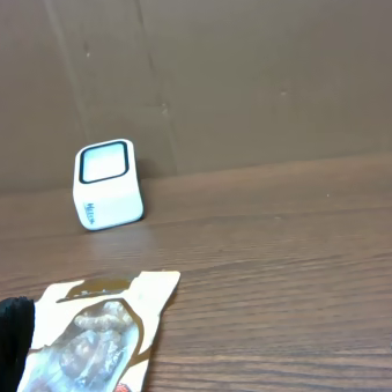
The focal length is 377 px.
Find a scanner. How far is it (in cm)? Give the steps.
Location: (110, 184)
Edges: (73, 190), (138, 179)
Apparent size = √((138 − 73)² + (190 − 179)²) = 66 px
Actual size ≈ 9.2 cm
Depth = focal length × actual size / apparent size = 377 × 9.2 / 66 = 52.6 cm
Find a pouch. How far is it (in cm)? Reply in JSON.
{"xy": [104, 323], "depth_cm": 32.7}
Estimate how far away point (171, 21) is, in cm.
56.5
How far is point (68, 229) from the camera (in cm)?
54.9
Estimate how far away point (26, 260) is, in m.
0.494
